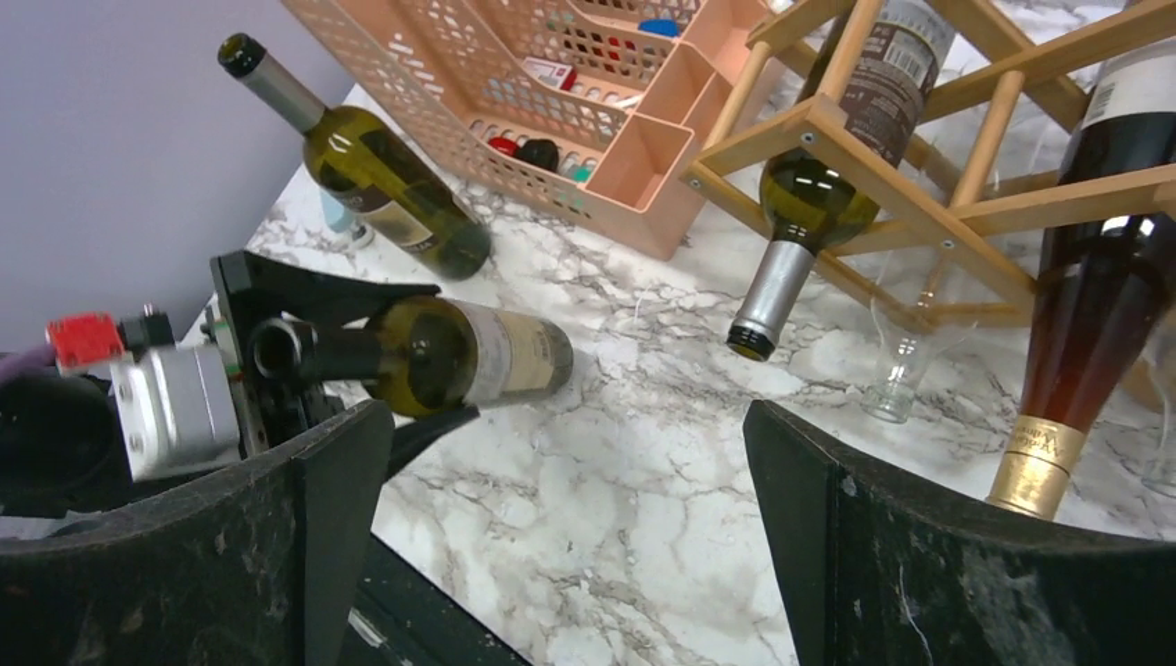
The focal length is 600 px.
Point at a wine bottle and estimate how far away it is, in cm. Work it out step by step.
Location: (365, 165)
Edge pixels: (233, 36), (472, 274)
Size in the image = √((472 − 233)² + (274 − 36)²) = 337 px
Physical size ≈ 28.7 cm
Depth = focal length × physical size / size in the image = 600 × 28.7 / 337 = 51.1 cm
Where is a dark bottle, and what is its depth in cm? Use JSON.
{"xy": [1108, 257], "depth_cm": 29.5}
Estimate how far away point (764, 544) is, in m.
0.449
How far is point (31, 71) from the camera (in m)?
0.584
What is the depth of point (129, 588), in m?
0.064
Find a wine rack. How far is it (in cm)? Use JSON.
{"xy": [1039, 204], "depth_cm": 28.2}
